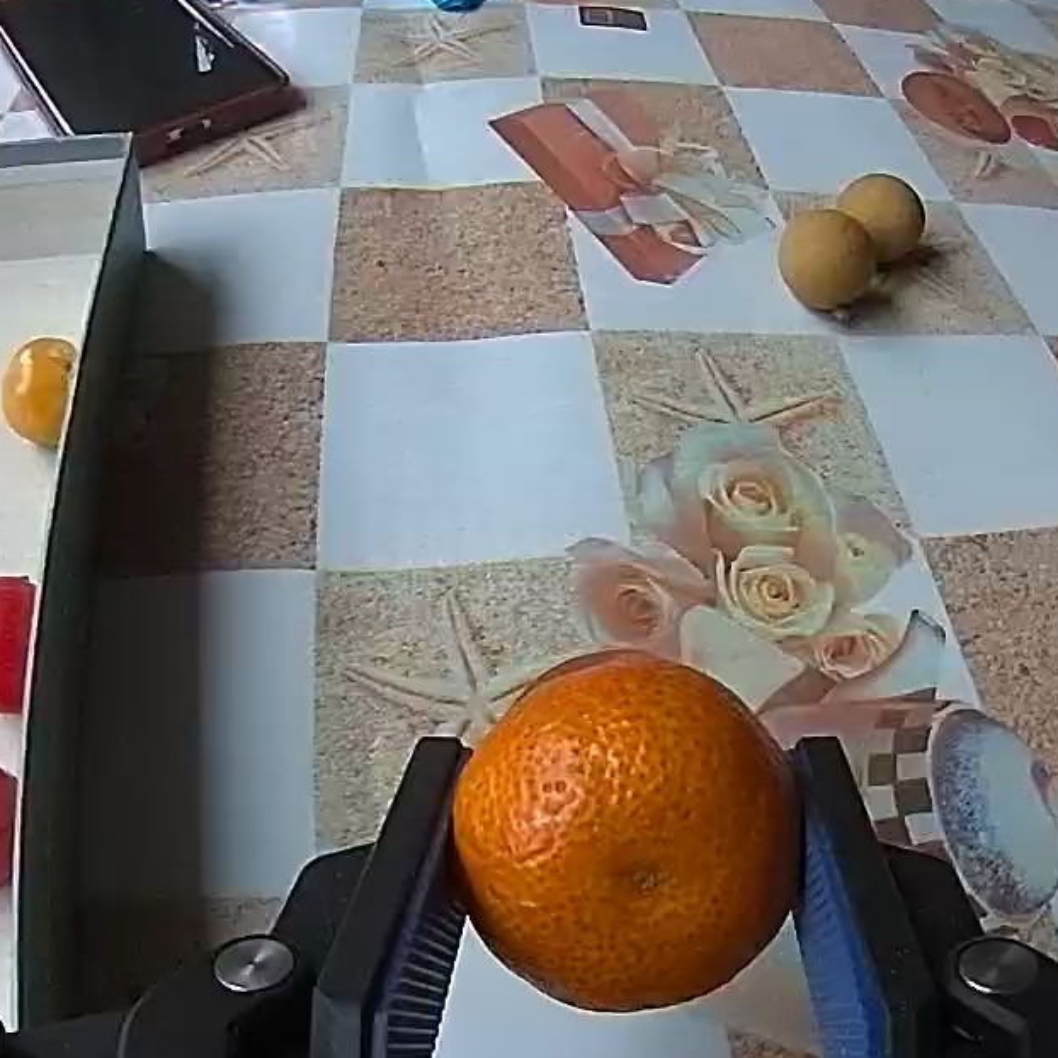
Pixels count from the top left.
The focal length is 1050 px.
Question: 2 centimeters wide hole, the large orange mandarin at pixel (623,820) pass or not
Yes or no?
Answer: no

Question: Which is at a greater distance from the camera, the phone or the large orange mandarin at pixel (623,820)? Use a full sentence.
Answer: From the camera's viewpoint, the farther of the phone and the large orange mandarin at pixel (623,820) is the phone.

